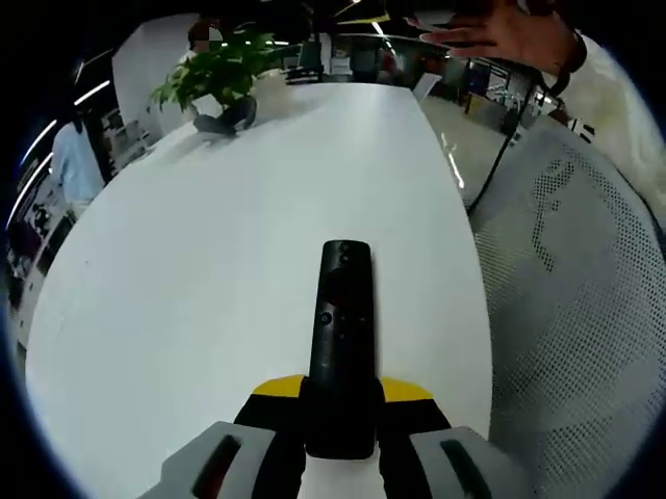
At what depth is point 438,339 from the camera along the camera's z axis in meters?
0.14

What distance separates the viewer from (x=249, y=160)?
0.995ft

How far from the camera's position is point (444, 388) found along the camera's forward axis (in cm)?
11.6

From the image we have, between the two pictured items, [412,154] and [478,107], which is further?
[478,107]

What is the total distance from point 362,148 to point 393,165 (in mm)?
73

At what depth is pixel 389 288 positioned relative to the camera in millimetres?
162

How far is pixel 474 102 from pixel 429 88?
3959 mm

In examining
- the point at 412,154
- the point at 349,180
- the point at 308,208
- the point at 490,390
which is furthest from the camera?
the point at 412,154

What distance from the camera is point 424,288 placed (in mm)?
161

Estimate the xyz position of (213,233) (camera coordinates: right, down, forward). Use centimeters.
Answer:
(-13.7, -3.5, 20.3)

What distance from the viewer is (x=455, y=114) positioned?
10.884 feet

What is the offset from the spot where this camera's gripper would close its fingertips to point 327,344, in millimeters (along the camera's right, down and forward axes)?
(-6, -8, -10)

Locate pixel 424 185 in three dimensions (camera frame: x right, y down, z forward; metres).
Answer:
(0.099, -0.100, 0.246)

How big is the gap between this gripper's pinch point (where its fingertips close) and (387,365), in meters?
0.03

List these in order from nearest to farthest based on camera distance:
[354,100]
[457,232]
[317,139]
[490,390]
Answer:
[490,390], [457,232], [317,139], [354,100]

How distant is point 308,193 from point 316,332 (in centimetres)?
16.6

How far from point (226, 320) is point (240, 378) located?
0.154ft

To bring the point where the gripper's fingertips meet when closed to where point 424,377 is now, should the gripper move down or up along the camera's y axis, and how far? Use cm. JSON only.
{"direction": "down", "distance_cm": 2.1}

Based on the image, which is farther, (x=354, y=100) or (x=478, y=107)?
(x=478, y=107)

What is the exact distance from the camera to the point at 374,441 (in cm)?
8.4

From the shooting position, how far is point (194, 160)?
0.34 metres

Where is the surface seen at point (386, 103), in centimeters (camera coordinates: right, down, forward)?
(14.4, -54.4, 57.6)

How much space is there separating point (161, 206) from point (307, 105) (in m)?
0.54

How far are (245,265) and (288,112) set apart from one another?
537 mm

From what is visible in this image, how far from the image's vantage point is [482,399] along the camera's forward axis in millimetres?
106

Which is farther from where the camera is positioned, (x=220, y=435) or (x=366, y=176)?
(x=366, y=176)

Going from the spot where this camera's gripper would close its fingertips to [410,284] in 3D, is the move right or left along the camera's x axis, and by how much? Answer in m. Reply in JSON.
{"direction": "right", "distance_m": 0.054}
